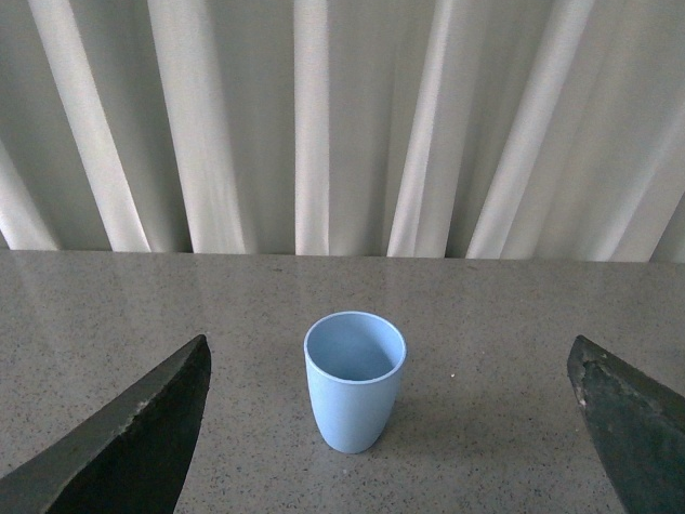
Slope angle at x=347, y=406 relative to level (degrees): 83
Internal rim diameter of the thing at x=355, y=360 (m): 0.08
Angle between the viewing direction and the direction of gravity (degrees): 59
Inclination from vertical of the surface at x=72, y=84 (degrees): 4
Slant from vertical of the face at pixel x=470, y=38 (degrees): 5
